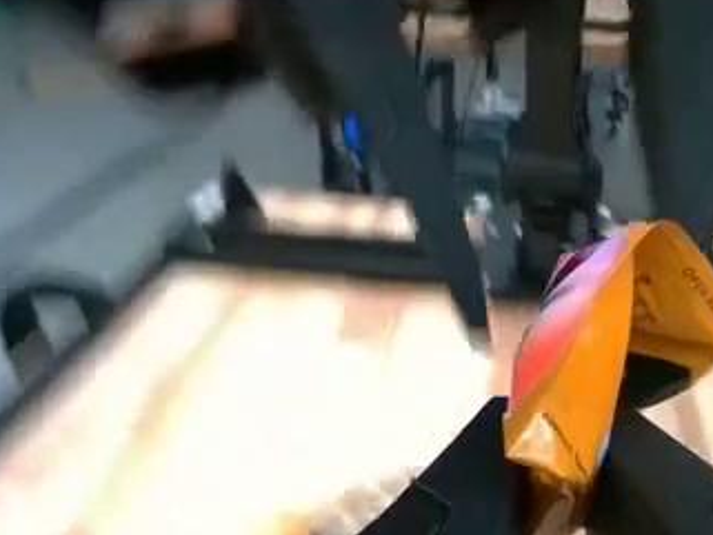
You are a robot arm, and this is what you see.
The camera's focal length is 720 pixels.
Not the pixel distance, the real one: how far is point x=212, y=516 from the orange tea sachet at pixel x=616, y=351, in m?
=> Somewhere around 0.43 meters.
how far is point x=558, y=449 from point x=380, y=69 in real life
Report lengths in m.
=> Roughly 0.08 meters in a straight line.
For this photo, is point x=212, y=516 or point x=136, y=5 closer to the camera?
=> Looks like point x=136, y=5.
Depth of the orange tea sachet at pixel x=616, y=351 from the viewer, in m?
=> 0.08 meters.
Compute the depth of point x=83, y=354 in camera coordinates. Report lengths in m.
=> Estimated at 0.63 meters.
Estimate how far from the lens point x=178, y=143 is. Report lengths in m.
=> It's roughly 3.58 meters from the lens.
Could you figure out which of point x=380, y=69 and point x=558, y=449 is farther away?
=> That's point x=380, y=69.
Distance between point x=420, y=482 and point x=83, y=354 please
Report lengths in m.
=> That's roughly 0.60 meters.
